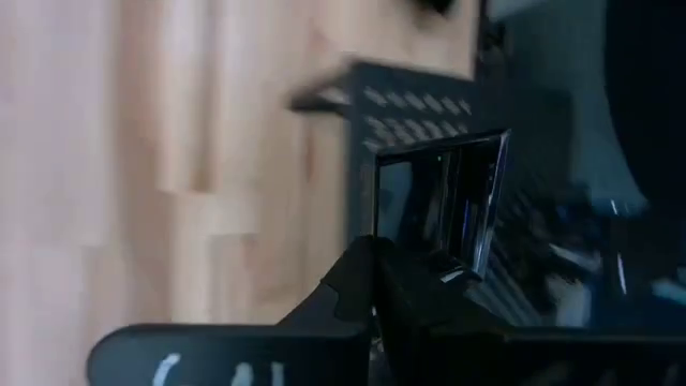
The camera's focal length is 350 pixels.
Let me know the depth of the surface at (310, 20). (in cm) ~36.0 cm
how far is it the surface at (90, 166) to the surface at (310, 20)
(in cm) ~24.8 cm
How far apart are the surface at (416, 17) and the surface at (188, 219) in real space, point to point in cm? ~34.5 cm
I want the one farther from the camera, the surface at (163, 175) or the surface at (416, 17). the surface at (416, 17)
